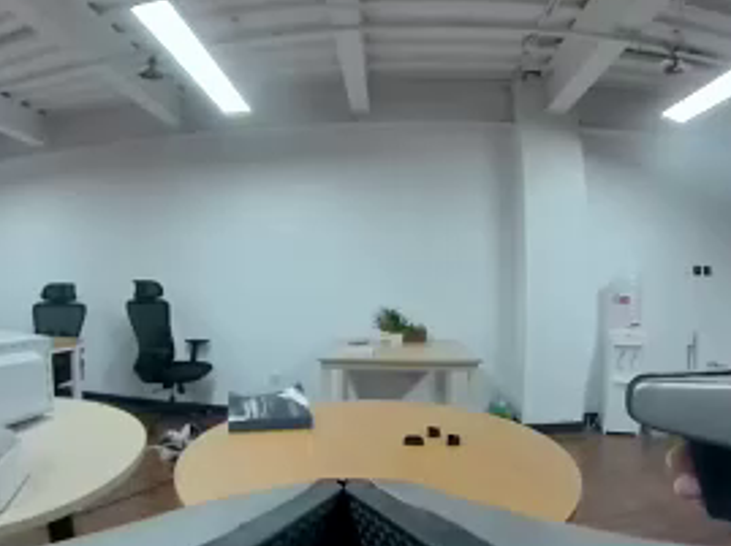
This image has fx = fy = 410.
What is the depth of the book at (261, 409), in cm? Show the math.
True size ≈ 25.2 cm
Endpoints: (225, 413), (307, 406)
Size in pixels = sqrt((307 - 225)^2 + (413 - 406)^2) = 82 px
Distance from the camera = focal length * true size / size in pixels = 410 * 25.2 / 82 = 126.0 cm
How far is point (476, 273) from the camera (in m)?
3.40
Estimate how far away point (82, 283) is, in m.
3.74
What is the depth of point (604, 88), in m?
3.21
